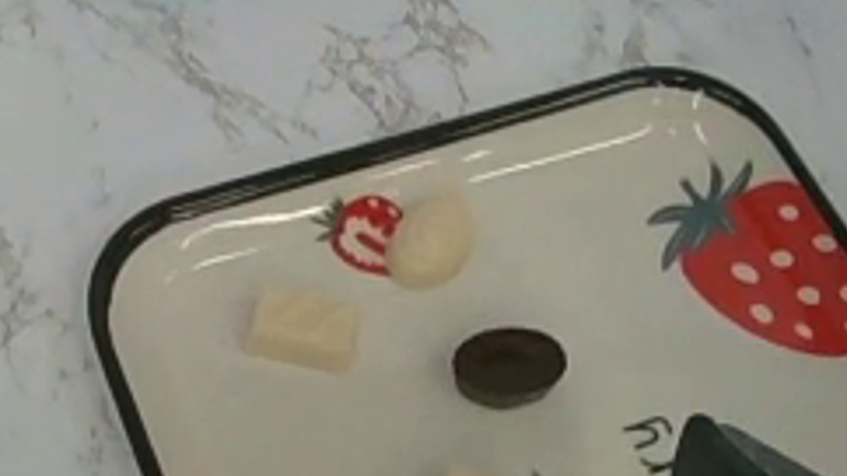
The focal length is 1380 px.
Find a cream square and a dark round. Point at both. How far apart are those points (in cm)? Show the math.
Cream square: pixel (302, 330), depth: about 44.8 cm
Dark round: pixel (505, 365), depth: about 44.4 cm
Offset across the image: about 6.6 cm
Depth offset = 44.8 - 44.4 = 0.4 cm
Straight-line distance = sqrt(offset across the image^2 + depth offset^2) = sqrt(6.6^2 + 0.4^2) = 6.6 cm
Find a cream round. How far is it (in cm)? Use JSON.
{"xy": [432, 243], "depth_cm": 47.3}
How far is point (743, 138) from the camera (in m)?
0.513
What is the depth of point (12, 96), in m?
0.502
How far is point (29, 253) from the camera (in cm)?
47.0
